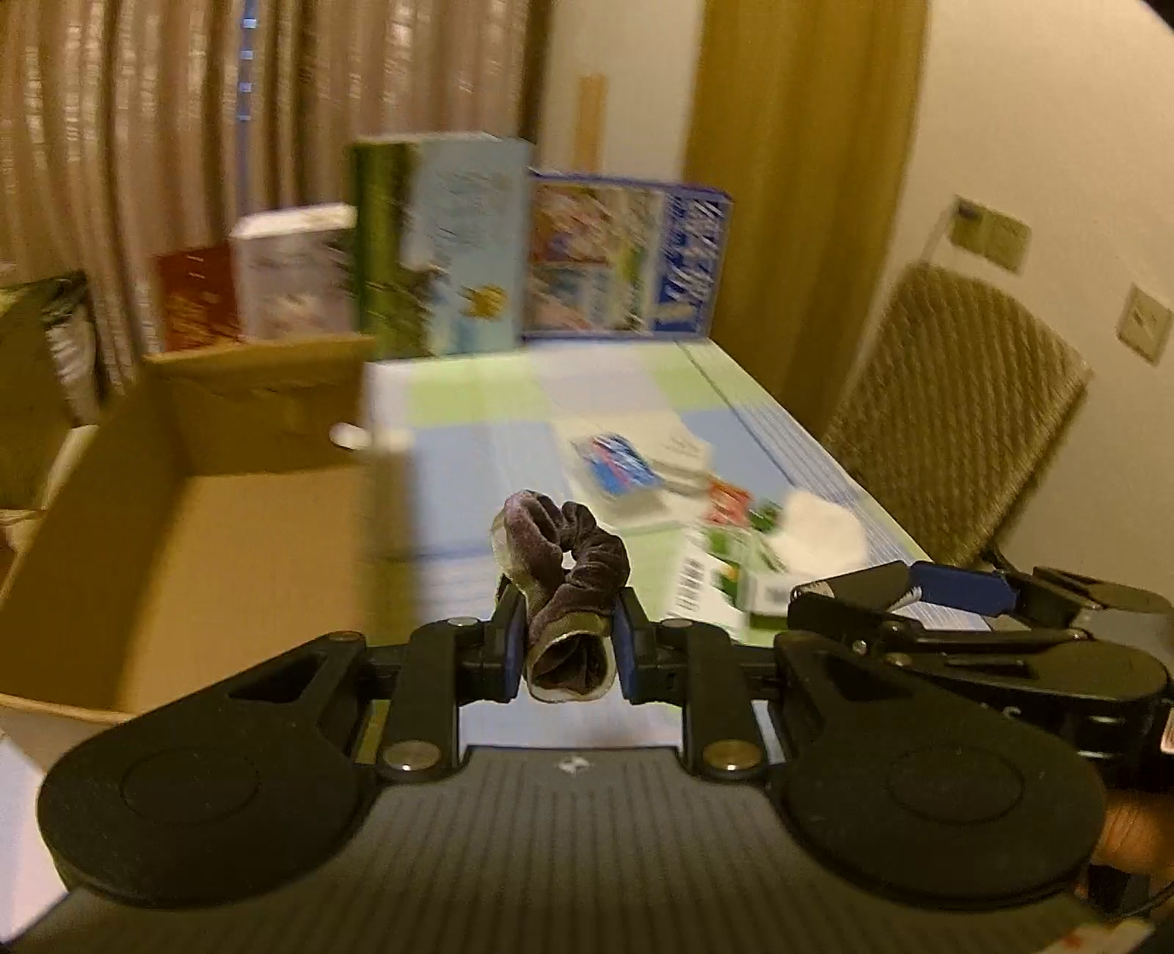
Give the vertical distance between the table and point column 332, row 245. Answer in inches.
6.3 inches
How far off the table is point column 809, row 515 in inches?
1.4 inches
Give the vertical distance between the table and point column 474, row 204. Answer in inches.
7.8 inches
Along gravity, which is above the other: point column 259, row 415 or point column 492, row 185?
point column 492, row 185
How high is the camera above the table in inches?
12.1 inches
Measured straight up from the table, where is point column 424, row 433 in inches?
0.0 inches
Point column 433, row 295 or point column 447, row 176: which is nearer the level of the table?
point column 433, row 295
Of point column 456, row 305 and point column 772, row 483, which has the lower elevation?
point column 772, row 483
